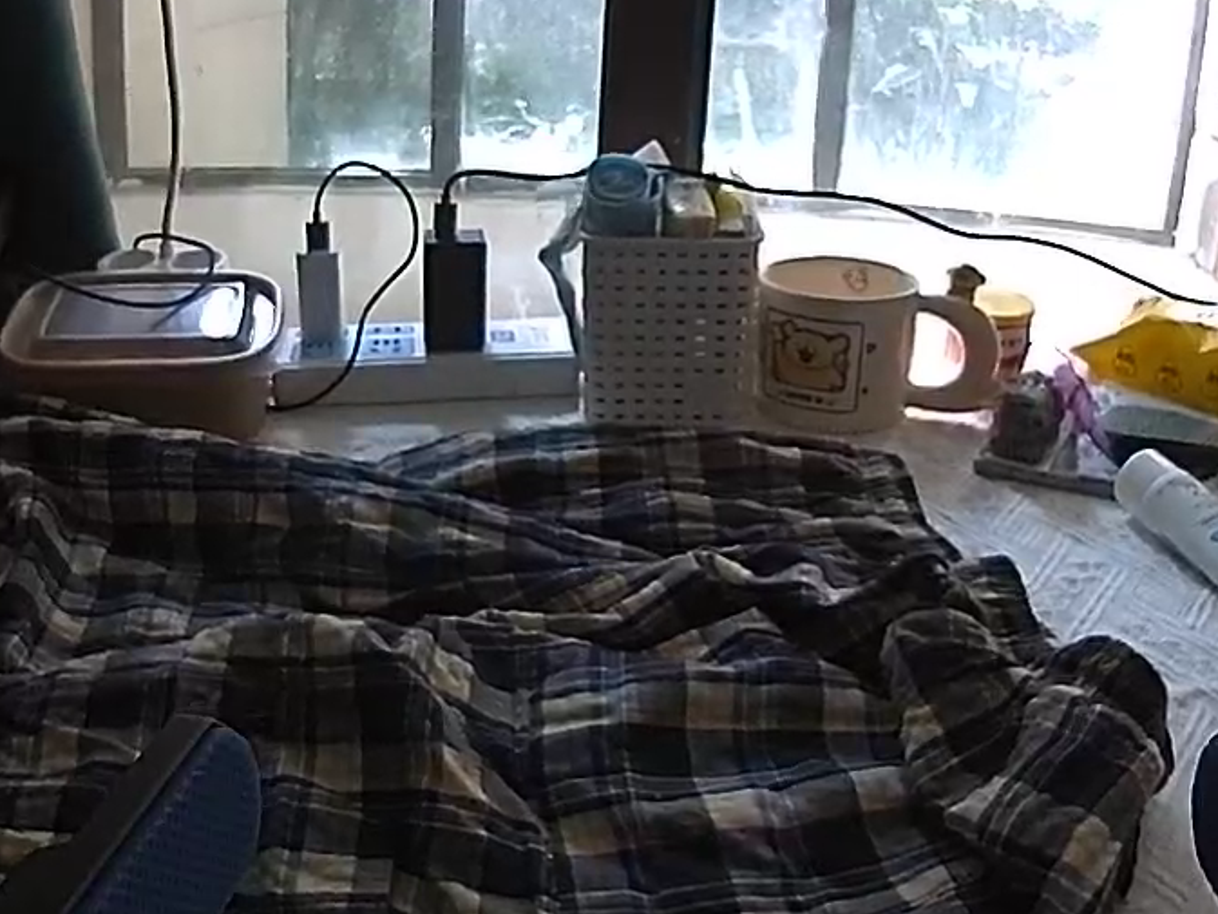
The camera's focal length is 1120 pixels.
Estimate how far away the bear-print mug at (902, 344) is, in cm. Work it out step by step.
True size ≈ 13.9 cm
Opposite edges: (759, 344), (996, 344)
Size in pixels = 996 - 759 = 237 px
Distance from the camera = focal length · true size / size in pixels = 1120 · 13.9 / 237 = 65.7 cm
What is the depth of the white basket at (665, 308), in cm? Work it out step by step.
True size ≈ 9.0 cm
Opposite edges: (585, 329), (751, 329)
Size in pixels = 751 - 585 = 166 px
Distance from the camera = focal length · true size / size in pixels = 1120 · 9.0 / 166 = 60.7 cm
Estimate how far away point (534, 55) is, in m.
2.132
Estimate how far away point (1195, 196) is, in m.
2.213
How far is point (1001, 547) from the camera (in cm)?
52.0
